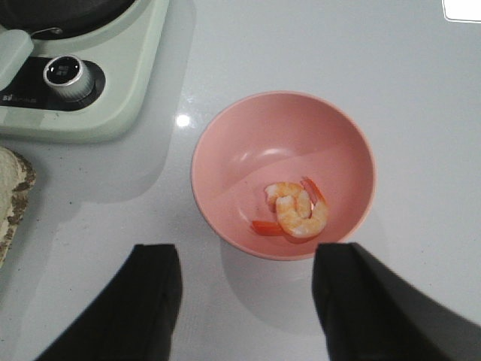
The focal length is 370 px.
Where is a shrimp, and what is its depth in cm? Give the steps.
Position in the image: (299, 226)
Edge pixels: (280, 192), (298, 238)
Apparent size = √((298 - 280)² + (238 - 192)²) = 49 px
Actual size ≈ 4.1 cm
Depth = focal length × actual size / apparent size = 370 × 4.1 / 49 = 31.0 cm
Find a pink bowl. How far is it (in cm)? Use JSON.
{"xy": [273, 137], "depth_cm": 32.0}
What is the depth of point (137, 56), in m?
0.32
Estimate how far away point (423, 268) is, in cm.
29.5
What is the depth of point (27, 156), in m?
0.35
